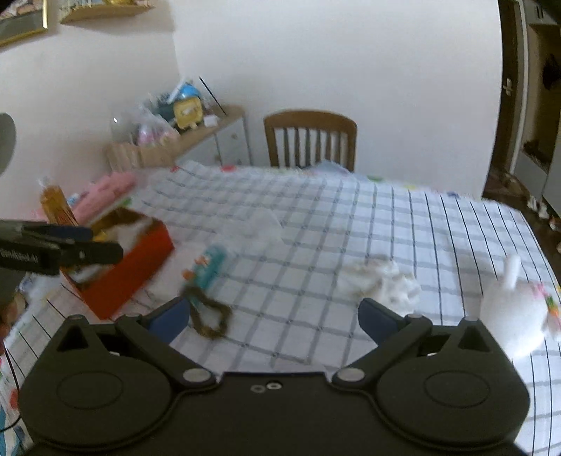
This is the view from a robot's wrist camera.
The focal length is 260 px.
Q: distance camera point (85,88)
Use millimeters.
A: 658 mm
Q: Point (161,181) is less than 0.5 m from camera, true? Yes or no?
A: No
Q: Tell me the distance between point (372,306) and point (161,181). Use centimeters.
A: 69.9 cm
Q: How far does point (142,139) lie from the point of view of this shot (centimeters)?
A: 79.1 cm
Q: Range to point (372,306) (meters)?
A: 0.113 m
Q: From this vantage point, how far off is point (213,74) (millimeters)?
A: 1104 mm
